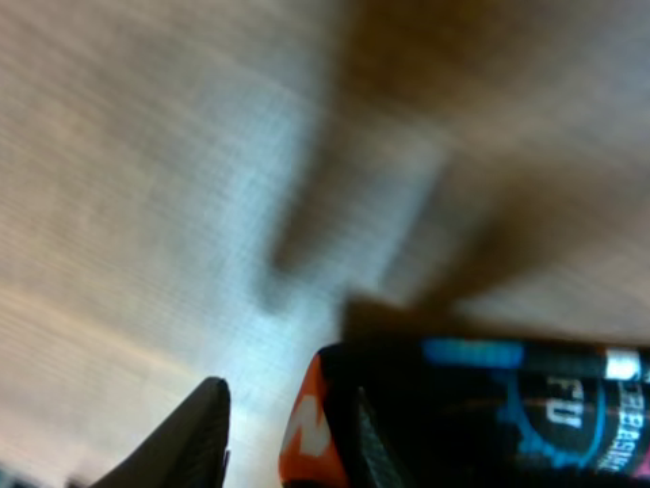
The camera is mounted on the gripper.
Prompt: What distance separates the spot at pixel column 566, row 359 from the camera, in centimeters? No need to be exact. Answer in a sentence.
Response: From where the picture was taken, the spot at pixel column 566, row 359 is about 9 centimeters away.

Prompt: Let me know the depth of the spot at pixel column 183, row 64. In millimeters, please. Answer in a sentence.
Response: The spot at pixel column 183, row 64 lies at roughly 67 millimeters from the camera.

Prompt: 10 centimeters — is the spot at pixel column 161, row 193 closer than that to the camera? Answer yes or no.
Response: Yes.

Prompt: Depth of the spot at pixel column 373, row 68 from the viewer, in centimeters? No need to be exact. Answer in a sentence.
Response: The camera sees the spot at pixel column 373, row 68 at a depth of 6 centimeters.

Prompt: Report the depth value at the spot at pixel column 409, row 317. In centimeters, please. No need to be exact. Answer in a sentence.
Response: The distance between the lens and the spot at pixel column 409, row 317 is 9 centimeters.

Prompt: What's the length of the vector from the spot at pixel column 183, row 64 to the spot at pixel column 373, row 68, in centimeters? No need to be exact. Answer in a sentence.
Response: Going straight from the spot at pixel column 183, row 64 to the spot at pixel column 373, row 68 covers 3 centimeters.

